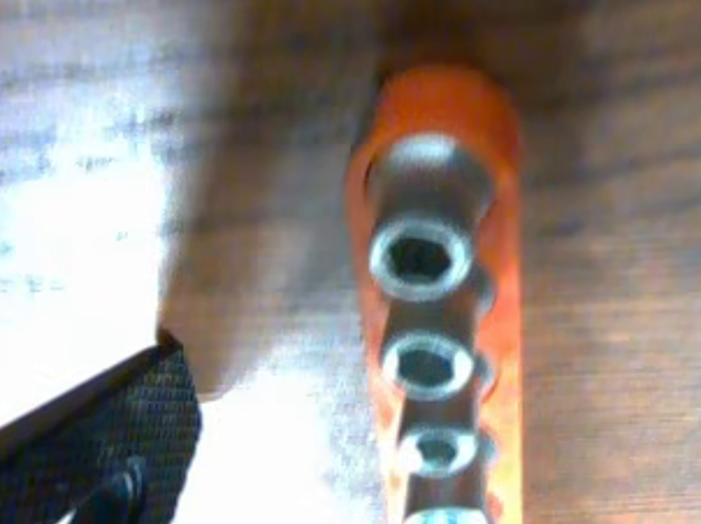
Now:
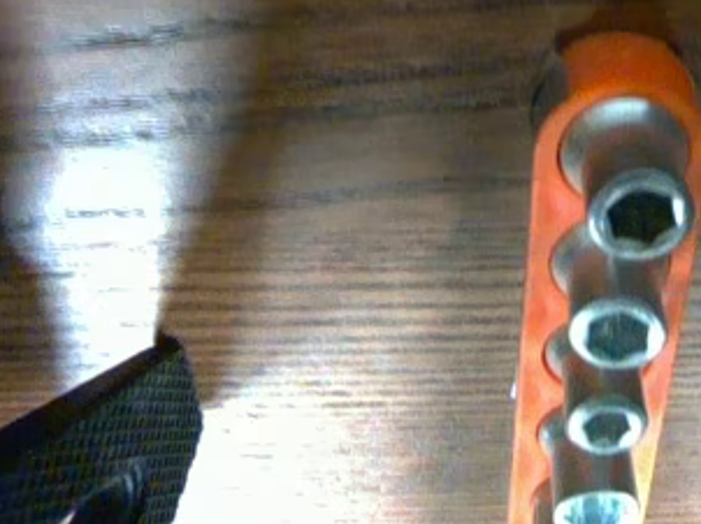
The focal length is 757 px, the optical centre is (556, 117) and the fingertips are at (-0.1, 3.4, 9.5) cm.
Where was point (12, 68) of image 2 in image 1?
out of view
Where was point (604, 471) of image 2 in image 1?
[448, 489]
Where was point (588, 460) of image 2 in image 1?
[431, 479]
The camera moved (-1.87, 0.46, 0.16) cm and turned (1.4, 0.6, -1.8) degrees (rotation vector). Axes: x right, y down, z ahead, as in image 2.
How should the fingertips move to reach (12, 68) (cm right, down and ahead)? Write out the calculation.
Same point in image 1: out of view, so can't triangulate
Depth by eye ≈ 7.5 cm
Right of the camera = (x - centre x) × depth / focal length = (12 - 556) × 7.5 / 757 = -5.4 cm
Down from the camera = (y - centre y) × depth / focal length = (68 - 117) × 7.5 / 757 = -0.5 cm
Offset = (right, down, depth) - fingertips = (-5.4, -0.5, 7.5) - (-0.1, 3.4, 9.5) = (-5.3, -3.9, -2.0) cm
Between the fingers? no
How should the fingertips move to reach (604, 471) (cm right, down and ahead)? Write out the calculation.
Same point in image 1: (448, 489)
Lens distortion: small
With the camera's turn undone = (448, 489) rotated by (-1.4, -0.6, 1.8) degrees = (426, 509)
Shift in x = 426 - 604 = -178 px
Pixels from centre = 426 - 556 = -130 px
Depth = (focal length × move right - pixels from centre × move ahead) / shift = (757 × (-1.87) - (-130) × 0.16) / (-178) = (-1415.59 - (-20.8)) / (-178) = -1394.79 / (-178) = 7.8 cm
Right of the camera = (x - centre x) × depth / focal length = (604 - 556) × 7.8 / 757 = 0.5 cm
Down from the camera = (y - centre y) × depth / focal length = (471 - 117) × 7.8 / 757 = 3.6 cm
Offset = (right, down, depth) - fingertips = (0.5, 3.6, 7.8) - (-0.1, 3.4, 9.5) = (0.6, 0.2, -1.7) cm
Between the fingers? yes
